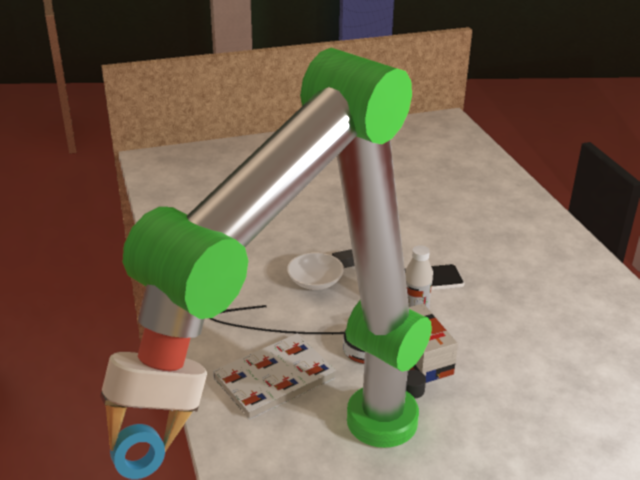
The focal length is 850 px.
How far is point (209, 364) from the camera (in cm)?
147.1
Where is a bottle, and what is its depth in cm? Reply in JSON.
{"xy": [419, 277], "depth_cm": 150.4}
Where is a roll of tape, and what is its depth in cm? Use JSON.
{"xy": [144, 463], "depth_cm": 90.3}
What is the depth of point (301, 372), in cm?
143.0
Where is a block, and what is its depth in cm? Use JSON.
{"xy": [345, 258], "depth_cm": 170.0}
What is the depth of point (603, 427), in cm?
135.7
